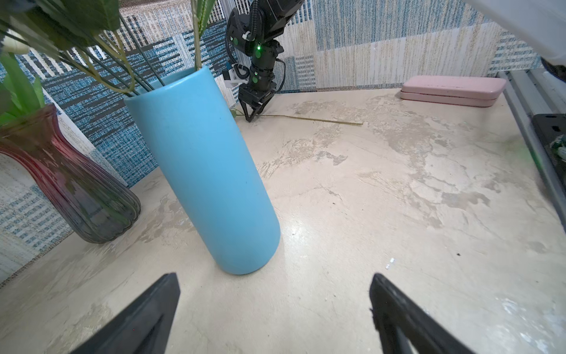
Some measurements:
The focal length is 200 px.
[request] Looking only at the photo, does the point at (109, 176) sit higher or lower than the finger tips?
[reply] Higher.
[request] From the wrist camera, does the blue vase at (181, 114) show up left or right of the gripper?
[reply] Left.
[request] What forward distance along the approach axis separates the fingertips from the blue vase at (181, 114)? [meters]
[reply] Approximately 0.089 m.
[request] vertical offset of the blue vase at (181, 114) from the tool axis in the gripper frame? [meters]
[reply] Up 0.056 m.
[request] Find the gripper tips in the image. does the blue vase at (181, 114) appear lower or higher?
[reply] Higher.
